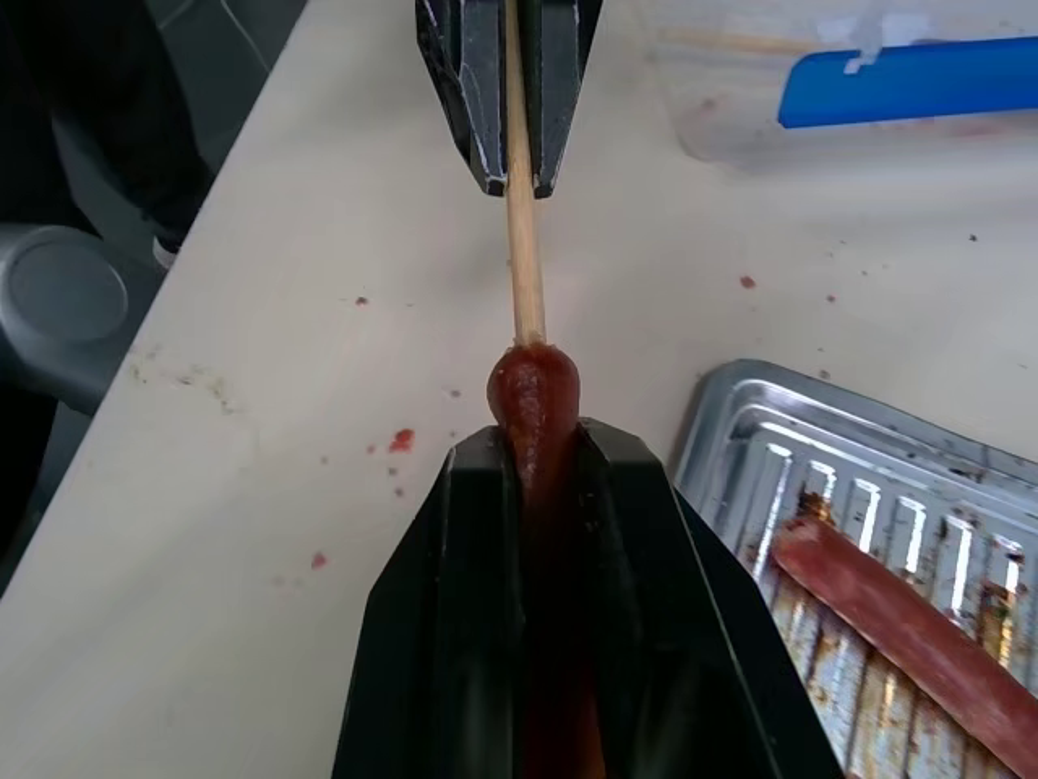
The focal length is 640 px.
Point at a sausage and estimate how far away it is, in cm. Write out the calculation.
Position in the image: (949, 666)
Edge pixels: (899, 664), (941, 616)
Size in the image = sqrt((941 - 899)^2 + (664 - 616)^2) = 64 px
Physical size ≈ 1.6 cm
Distance from the camera = focal length * physical size / size in the image = 640 * 1.6 / 64 = 16.0 cm
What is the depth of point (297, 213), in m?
0.22
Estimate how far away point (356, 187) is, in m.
0.23
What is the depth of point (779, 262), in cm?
21.1
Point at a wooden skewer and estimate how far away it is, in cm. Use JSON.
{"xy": [527, 292], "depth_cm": 9.9}
